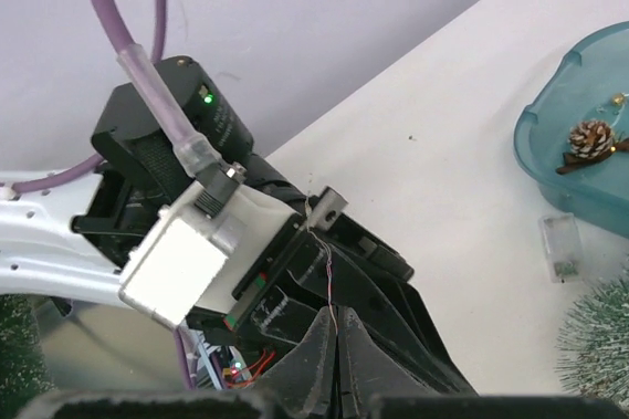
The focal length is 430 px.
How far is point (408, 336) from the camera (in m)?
0.21
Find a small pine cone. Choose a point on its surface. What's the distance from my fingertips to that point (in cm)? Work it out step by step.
Where the fingertips would meet: pixel (337, 316), depth ≈ 14.9 cm
Small pine cone: pixel (590, 137), depth ≈ 48.7 cm
Ahead = object depth - fingertip depth = 48.7 - 14.9 = 33.8 cm
Right of the fingertips ≈ 28.5 cm
Down from the fingertips ≈ -16.5 cm
Distance = √(ahead² + right² + down²) = √(33.8² + 28.5² + (-16.5)²) = 47.2 cm
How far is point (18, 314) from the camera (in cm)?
60.4
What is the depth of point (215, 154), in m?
0.16
